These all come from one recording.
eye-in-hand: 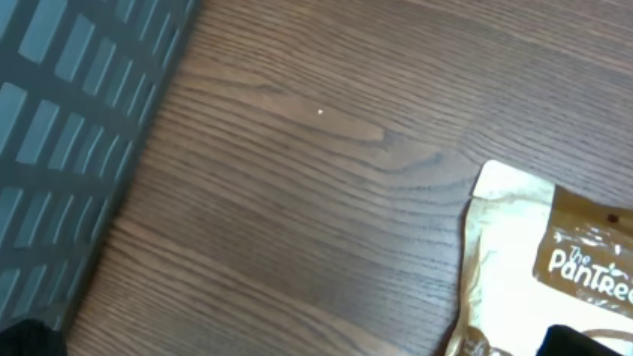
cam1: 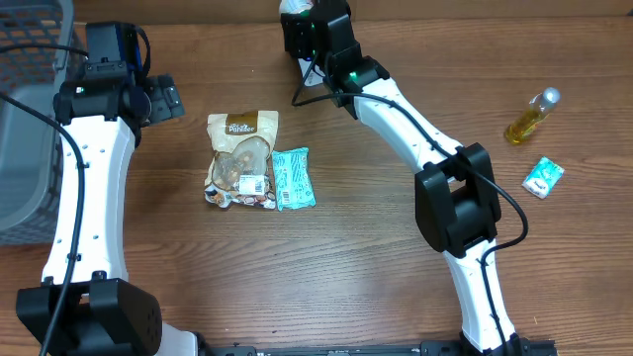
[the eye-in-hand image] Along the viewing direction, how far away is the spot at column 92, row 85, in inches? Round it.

approximately 8in

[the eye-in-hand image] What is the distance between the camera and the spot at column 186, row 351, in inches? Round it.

approximately 12in

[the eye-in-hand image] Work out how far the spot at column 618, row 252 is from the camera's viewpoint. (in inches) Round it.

approximately 11in

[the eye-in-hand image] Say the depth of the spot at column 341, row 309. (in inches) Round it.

approximately 12in

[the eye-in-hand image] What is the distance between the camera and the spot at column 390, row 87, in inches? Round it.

approximately 13in

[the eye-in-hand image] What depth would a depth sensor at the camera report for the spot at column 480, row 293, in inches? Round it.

approximately 11in

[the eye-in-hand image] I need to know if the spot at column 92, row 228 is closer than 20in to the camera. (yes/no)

yes

